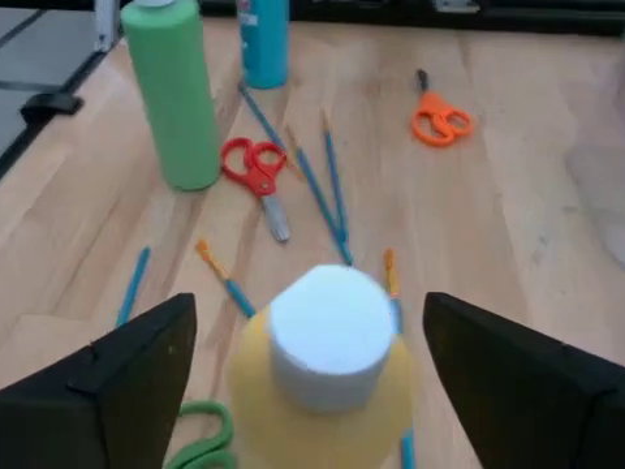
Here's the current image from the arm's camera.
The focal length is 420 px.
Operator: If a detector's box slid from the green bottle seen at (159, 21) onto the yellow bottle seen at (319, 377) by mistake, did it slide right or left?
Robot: Right
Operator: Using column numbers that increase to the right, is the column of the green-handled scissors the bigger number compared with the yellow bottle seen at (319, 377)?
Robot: No
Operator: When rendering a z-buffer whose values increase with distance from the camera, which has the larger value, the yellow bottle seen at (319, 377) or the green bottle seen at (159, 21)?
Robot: The green bottle
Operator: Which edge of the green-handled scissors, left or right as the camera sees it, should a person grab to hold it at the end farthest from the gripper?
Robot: Left
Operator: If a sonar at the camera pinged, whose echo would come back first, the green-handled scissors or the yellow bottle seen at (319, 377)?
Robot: The yellow bottle
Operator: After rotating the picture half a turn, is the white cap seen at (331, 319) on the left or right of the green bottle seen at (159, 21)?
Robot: Left
